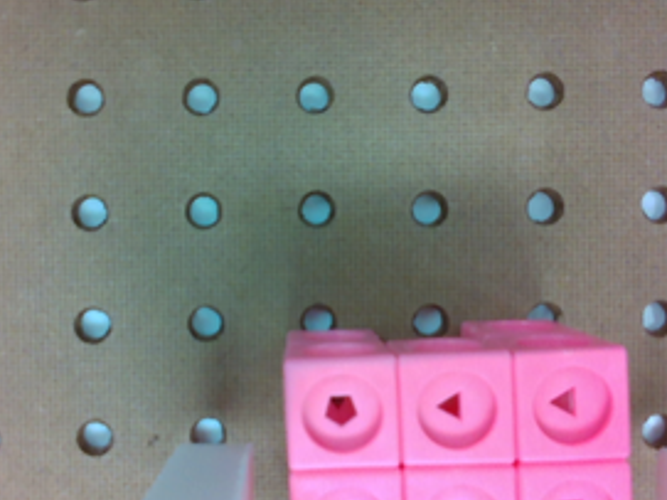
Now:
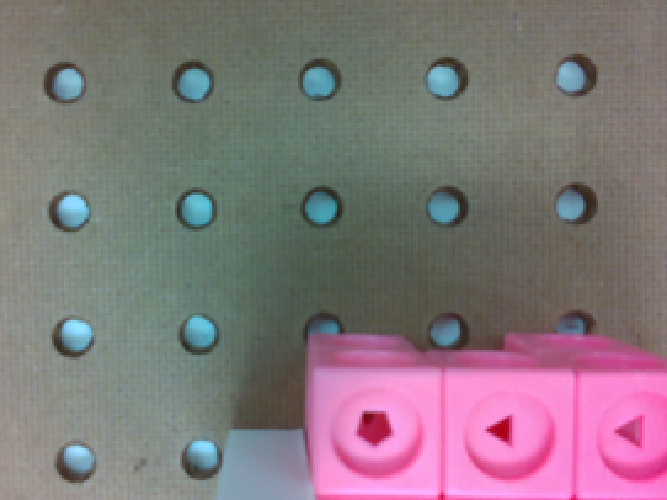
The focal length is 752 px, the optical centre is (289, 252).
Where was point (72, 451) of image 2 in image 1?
[92, 428]
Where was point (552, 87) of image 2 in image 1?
[523, 102]
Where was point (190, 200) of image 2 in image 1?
[198, 203]
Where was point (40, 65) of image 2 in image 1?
[63, 81]
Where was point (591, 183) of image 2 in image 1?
[559, 188]
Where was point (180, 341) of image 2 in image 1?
[189, 329]
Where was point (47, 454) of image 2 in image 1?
[69, 430]
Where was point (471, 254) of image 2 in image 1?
[450, 252]
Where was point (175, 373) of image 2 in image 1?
[185, 358]
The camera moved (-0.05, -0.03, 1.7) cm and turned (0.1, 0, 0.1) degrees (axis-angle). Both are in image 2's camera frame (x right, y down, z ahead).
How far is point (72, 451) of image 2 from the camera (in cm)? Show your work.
In image 1: (92, 428)
Lens distortion: small
Corrected for the turn = (92, 428) rotated by (-0.1, 0, -0.1) degrees = (92, 430)
Parallax in y = 430 - 451 = -21 px
Pixels from centre = 430 - 252 = 178 px
Depth = (focal length * move down - pixels from centre * move ahead) / parallax = (752 * (-0.03) - 178 * 1.7) / (-21) = (-22.56 - 302.6) / (-21) = -325.16 / (-21) = 15.5 cm
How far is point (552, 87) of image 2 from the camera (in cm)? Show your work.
In image 1: (523, 102)
Lens distortion: small
Corrected for the turn = (523, 102) rotated by (-0.1, 0, -0.1) degrees = (523, 103)
Parallax in x = 523 - 552 = -29 px
Pixels from centre = 523 - 289 = 234 px
Depth = (focal length * move right - pixels from centre * move ahead) / parallax = (752 * (-0.05) - 234 * 1.7) / (-29) = (-37.6 - 397.8) / (-29) = -435.4 / (-29) = 15.0 cm
